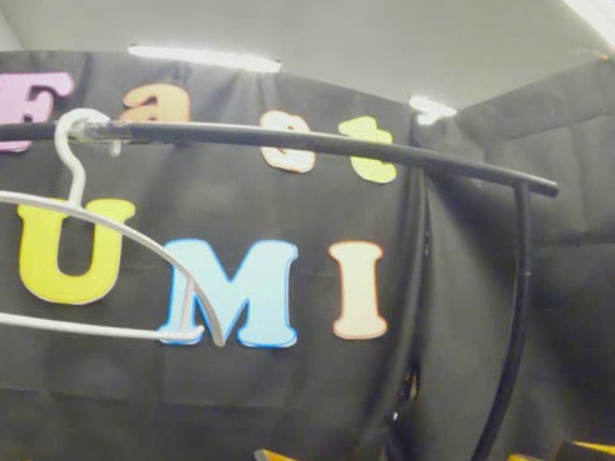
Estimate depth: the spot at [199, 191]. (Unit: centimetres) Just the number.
101.9
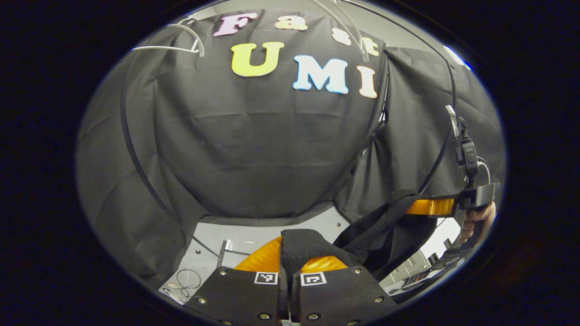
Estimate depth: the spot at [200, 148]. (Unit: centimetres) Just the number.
76.8
